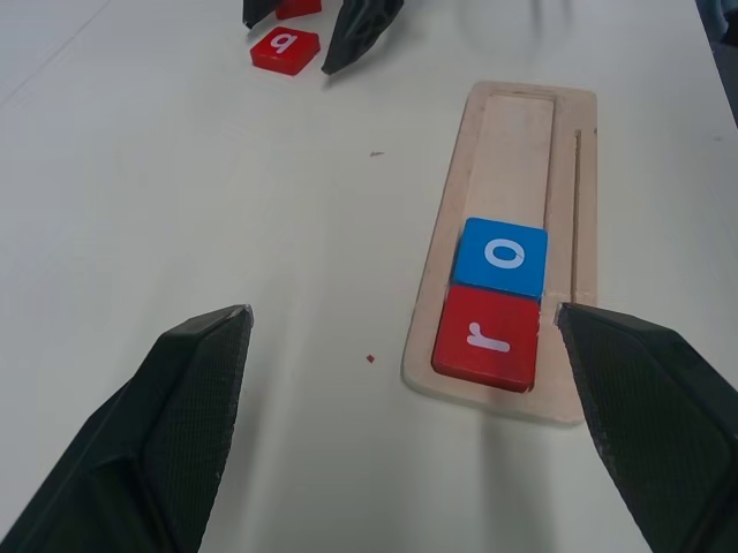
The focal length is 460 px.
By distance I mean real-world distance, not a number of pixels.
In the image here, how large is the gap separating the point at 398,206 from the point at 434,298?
0.049 meters

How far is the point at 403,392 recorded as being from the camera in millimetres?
139

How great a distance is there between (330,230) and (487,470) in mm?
102

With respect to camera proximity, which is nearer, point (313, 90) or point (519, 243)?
point (519, 243)

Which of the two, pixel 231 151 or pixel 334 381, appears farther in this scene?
pixel 231 151

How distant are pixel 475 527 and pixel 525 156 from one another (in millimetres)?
140

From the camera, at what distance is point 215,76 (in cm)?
25.0

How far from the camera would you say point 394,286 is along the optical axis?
0.161 metres

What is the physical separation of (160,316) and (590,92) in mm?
206

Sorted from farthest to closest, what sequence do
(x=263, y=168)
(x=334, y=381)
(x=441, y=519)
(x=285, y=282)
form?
(x=263, y=168) > (x=285, y=282) > (x=334, y=381) > (x=441, y=519)

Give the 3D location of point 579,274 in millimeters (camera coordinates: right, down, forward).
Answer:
(70, -2, 150)

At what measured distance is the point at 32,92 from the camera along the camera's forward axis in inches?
9.92

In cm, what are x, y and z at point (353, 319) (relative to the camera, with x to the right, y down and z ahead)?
(-0.5, 1.4, 15.5)

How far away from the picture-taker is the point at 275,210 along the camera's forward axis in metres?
0.188

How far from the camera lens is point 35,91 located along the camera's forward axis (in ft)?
0.829

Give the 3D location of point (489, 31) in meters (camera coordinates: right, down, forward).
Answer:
(0.067, -0.137, 0.248)

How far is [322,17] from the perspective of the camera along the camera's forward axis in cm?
27.4

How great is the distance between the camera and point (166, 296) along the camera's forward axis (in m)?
0.168

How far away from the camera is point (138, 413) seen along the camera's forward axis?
0.205ft

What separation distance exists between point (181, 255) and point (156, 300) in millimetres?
21

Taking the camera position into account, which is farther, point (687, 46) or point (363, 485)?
point (687, 46)

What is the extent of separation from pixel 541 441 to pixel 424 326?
0.155ft

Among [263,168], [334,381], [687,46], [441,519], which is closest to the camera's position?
[441,519]
